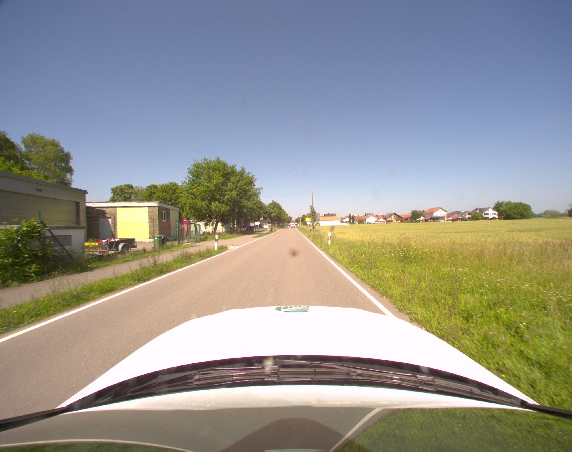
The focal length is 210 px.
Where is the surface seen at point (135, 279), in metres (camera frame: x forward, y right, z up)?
(6.14, -4.43, -1.54)

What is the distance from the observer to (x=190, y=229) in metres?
20.0

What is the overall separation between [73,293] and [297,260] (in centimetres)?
691

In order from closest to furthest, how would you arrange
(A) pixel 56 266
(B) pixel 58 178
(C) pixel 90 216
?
(A) pixel 56 266, (C) pixel 90 216, (B) pixel 58 178

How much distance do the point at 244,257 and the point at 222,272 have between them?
344 cm

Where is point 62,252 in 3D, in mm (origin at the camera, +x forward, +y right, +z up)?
(7688, -8159, -991)

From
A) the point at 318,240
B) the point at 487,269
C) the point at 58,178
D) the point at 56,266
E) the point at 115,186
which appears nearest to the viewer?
the point at 487,269

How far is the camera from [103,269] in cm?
817

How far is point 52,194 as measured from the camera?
50.0 feet

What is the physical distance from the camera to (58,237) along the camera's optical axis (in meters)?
7.51

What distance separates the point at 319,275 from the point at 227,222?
3478 centimetres

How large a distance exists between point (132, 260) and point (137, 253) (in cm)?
154

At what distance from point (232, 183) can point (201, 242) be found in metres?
16.2

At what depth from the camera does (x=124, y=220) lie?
20008 millimetres

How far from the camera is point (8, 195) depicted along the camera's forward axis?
1258cm

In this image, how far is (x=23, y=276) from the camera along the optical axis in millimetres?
6154

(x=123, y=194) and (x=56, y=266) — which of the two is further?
(x=123, y=194)

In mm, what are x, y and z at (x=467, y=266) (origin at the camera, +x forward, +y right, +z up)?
(5488, 4538, -1064)

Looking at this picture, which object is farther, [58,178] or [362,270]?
[58,178]

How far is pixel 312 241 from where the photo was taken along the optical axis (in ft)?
63.0

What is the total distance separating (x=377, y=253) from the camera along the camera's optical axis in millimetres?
7987

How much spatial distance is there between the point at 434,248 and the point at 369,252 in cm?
210

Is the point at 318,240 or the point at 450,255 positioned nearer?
the point at 450,255
